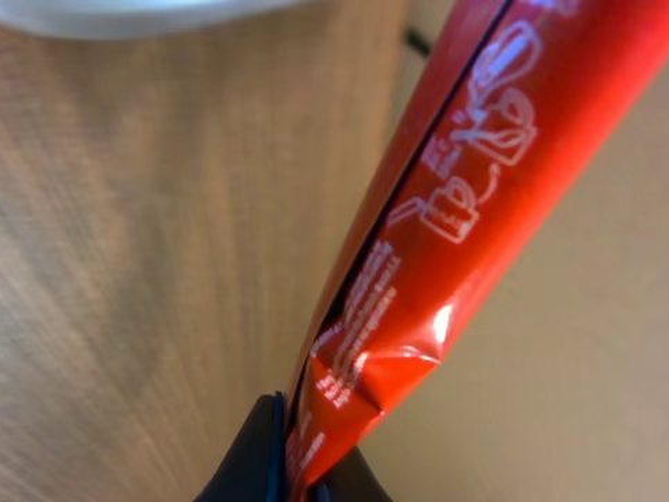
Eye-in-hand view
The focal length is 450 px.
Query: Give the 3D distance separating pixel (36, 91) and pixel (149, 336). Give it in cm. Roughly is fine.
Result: 10 centimetres
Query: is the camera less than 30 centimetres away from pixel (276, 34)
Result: yes
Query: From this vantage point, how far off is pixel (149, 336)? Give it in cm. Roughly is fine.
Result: 17 centimetres
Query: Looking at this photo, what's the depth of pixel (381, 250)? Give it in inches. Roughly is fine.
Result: 2 inches
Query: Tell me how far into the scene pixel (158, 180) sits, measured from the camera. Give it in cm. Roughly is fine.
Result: 14 centimetres
